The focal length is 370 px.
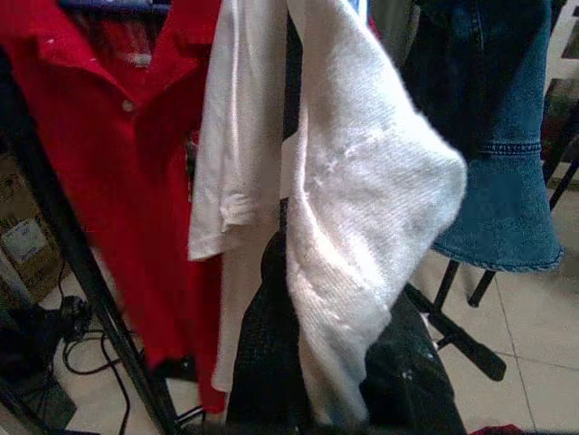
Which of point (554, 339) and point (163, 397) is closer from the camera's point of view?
point (163, 397)

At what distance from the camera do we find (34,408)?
66.7cm

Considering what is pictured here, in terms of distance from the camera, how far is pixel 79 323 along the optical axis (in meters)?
0.893

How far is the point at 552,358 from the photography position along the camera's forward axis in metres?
0.854

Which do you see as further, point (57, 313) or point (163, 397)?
point (57, 313)

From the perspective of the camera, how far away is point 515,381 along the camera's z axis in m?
0.832

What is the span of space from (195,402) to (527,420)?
0.707m

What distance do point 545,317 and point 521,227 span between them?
2.520 ft

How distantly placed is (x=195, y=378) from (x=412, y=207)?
859 millimetres

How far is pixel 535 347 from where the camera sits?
0.874 metres

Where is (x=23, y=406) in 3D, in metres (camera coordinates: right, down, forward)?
(-0.460, 0.324, 0.623)

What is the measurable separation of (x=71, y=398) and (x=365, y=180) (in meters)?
0.949

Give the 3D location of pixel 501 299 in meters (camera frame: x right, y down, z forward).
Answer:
(0.574, 0.224, 0.993)

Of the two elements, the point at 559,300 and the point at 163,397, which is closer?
the point at 163,397

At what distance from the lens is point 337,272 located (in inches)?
2.19

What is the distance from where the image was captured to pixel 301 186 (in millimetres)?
62

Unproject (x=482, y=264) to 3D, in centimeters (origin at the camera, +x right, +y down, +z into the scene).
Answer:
(20.3, 5.0, 38.7)

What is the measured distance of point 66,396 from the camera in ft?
2.471

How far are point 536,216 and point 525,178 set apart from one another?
40mm

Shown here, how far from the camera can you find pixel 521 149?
349mm

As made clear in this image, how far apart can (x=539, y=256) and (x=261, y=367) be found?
394 millimetres
